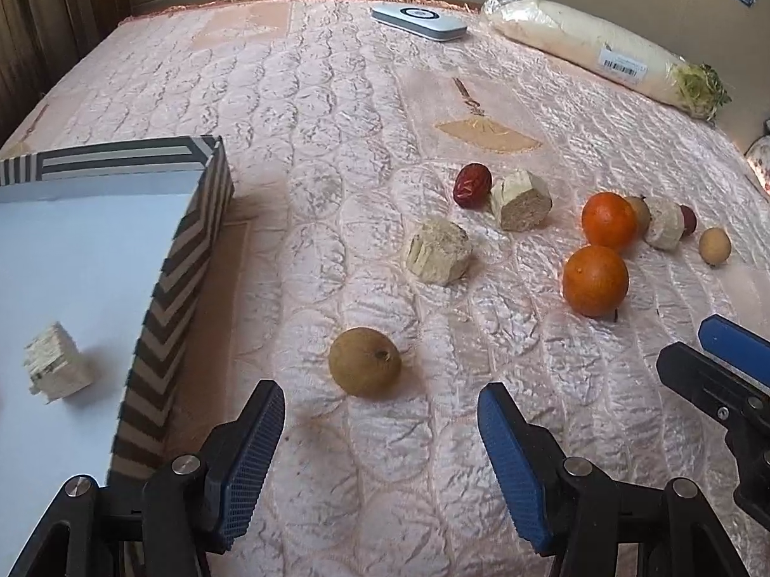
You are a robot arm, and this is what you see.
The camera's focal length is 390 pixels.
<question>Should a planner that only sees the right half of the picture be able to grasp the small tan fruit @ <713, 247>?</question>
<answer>yes</answer>
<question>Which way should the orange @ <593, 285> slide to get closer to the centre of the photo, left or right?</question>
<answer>left</answer>
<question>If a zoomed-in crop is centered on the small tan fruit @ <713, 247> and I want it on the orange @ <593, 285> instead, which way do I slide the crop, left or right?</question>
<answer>left</answer>
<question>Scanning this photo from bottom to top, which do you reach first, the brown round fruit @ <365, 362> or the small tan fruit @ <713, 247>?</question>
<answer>the brown round fruit</answer>
